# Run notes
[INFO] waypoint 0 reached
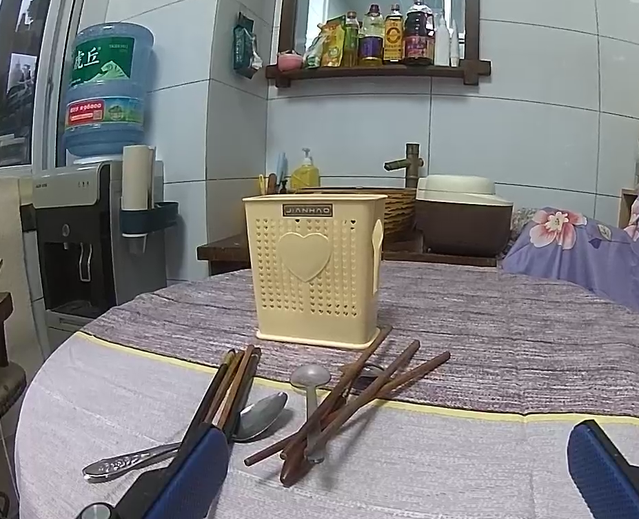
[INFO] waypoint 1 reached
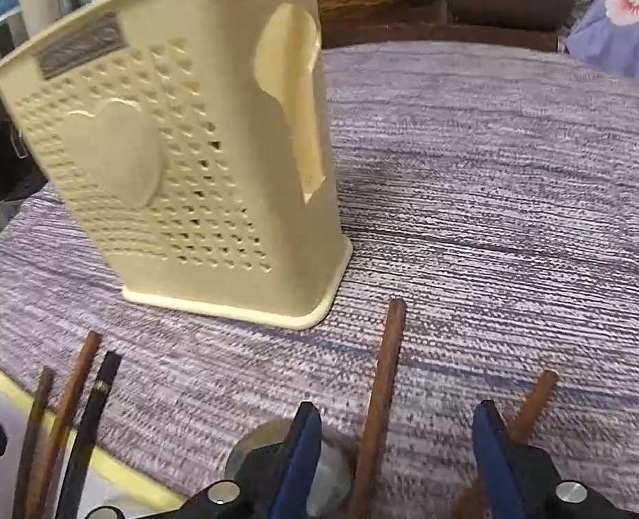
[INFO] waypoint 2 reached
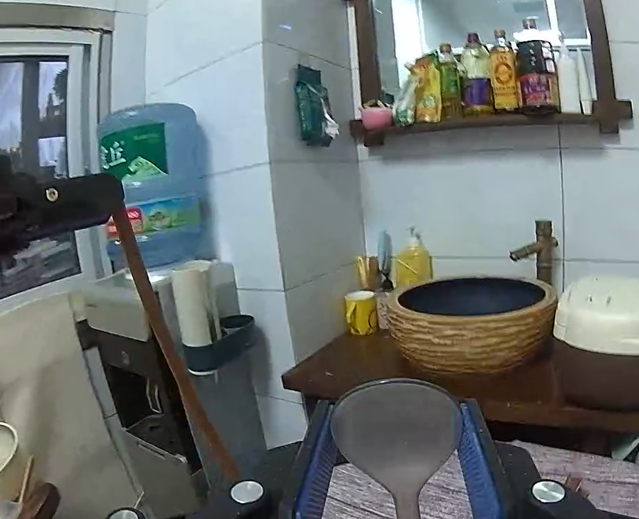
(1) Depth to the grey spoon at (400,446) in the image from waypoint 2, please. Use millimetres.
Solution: 114 mm
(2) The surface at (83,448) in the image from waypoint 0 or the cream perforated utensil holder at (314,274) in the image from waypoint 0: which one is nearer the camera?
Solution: the surface at (83,448) in the image from waypoint 0
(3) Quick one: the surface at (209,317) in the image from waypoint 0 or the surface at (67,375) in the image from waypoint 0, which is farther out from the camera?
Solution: the surface at (209,317) in the image from waypoint 0
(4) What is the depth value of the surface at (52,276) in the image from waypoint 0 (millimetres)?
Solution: 1096 mm
